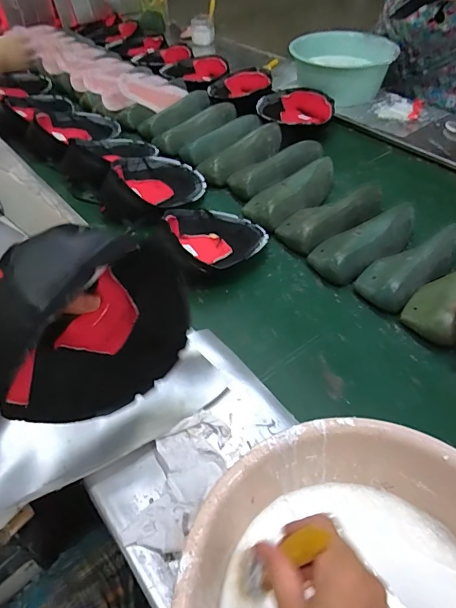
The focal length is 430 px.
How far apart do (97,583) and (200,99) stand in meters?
1.154

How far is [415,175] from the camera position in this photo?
1.041m

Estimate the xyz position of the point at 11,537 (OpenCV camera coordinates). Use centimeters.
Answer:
(-22.6, 24.3, 44.9)

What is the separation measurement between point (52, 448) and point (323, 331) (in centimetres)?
43.2

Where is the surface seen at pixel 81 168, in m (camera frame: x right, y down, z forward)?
(-0.336, -0.311, 0.989)

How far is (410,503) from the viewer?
0.442 meters

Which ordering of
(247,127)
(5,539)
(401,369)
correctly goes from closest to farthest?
(5,539) < (401,369) < (247,127)

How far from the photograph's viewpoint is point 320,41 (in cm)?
138.2

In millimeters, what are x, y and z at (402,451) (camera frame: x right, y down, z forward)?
(168, 142, 414)

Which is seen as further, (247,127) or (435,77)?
(435,77)

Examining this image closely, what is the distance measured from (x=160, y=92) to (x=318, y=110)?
466 mm

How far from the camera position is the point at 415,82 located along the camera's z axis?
1.402 meters

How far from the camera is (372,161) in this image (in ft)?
3.551

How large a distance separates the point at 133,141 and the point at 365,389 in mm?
878

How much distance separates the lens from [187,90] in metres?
1.286

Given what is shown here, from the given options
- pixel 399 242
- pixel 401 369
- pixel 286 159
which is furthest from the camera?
pixel 286 159

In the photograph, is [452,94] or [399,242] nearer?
[399,242]

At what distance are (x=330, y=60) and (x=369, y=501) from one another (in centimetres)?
132.2

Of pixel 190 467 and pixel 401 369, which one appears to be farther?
pixel 401 369

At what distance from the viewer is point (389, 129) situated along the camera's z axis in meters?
1.194

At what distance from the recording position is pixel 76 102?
1.350 metres

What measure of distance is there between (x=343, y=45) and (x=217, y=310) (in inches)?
44.09

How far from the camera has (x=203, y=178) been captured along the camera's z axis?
39.76 inches
